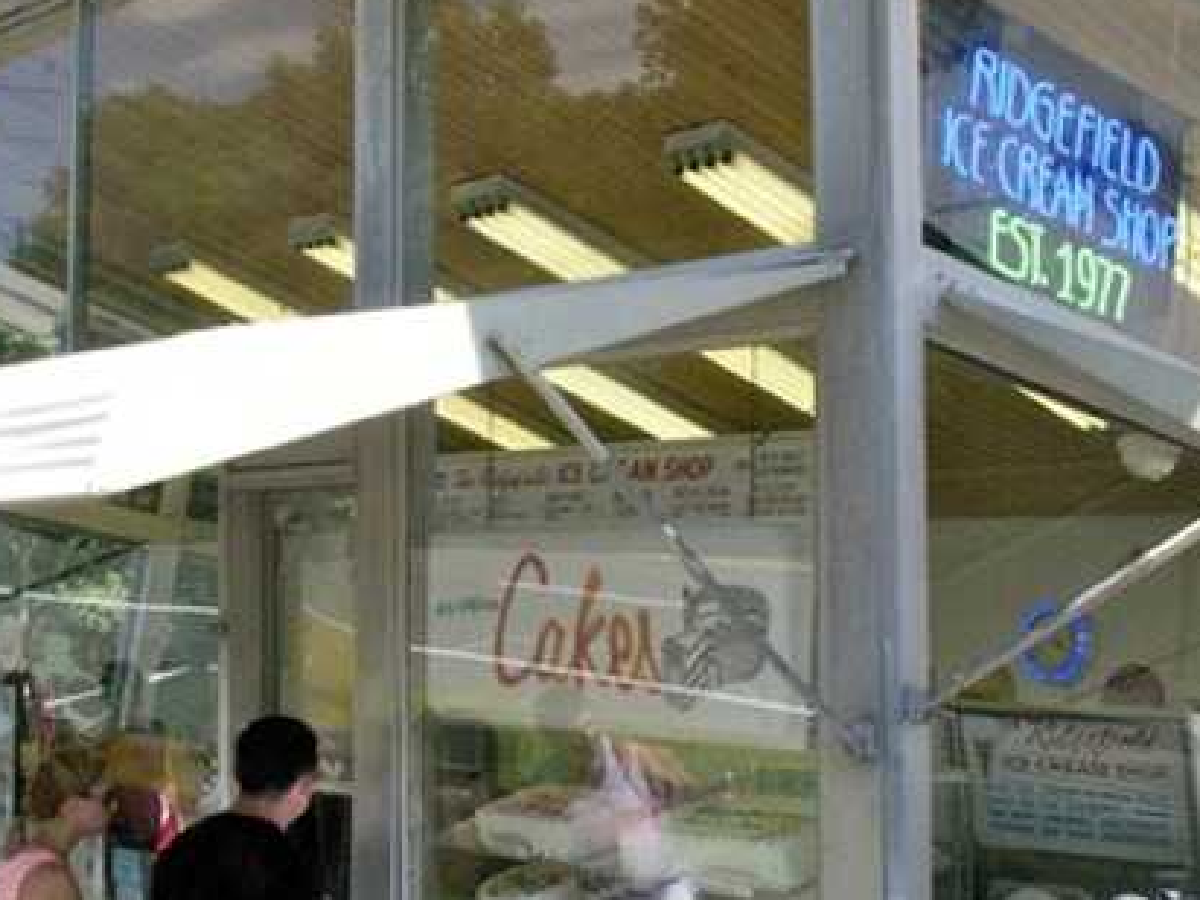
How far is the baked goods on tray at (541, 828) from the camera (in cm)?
428.9
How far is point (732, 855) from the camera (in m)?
3.873
